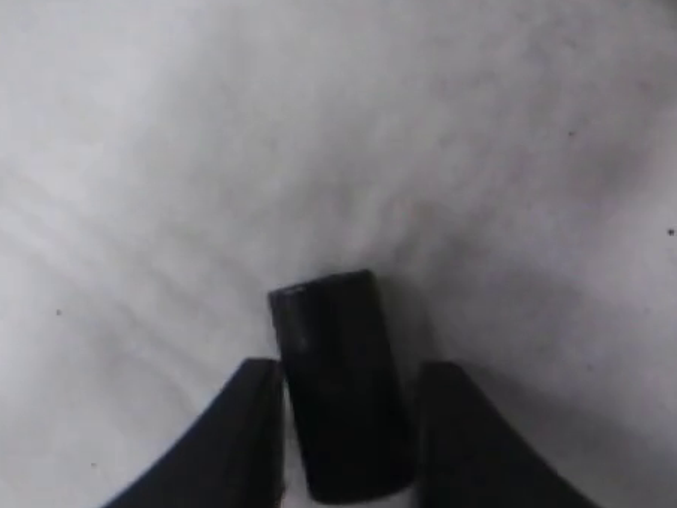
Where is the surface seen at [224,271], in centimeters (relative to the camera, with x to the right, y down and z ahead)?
(-1.9, 0.3, 12.7)

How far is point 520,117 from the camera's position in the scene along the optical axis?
0.12 meters

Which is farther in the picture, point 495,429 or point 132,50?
point 132,50

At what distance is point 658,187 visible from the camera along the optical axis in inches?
4.42

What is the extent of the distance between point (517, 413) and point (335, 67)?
63 millimetres

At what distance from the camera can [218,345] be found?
0.419 feet

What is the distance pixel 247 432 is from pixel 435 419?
1.04 inches

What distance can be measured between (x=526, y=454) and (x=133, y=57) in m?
0.09

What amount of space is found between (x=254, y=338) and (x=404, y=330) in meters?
0.03

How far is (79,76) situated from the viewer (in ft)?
0.43

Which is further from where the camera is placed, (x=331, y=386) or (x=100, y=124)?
(x=100, y=124)

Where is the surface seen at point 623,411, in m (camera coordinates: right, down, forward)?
(0.044, 0.024, 0.115)

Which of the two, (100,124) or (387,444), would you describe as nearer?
(387,444)

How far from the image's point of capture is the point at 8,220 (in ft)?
0.44

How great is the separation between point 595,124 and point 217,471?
0.08 meters

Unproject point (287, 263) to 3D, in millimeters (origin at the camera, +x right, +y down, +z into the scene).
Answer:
(-9, 2, 125)

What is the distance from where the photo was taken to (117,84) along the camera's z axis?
130 millimetres

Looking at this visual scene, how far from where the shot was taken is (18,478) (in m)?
0.14

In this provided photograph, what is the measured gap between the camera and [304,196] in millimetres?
124

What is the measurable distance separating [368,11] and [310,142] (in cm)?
2.4

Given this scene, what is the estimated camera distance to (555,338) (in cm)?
11.6
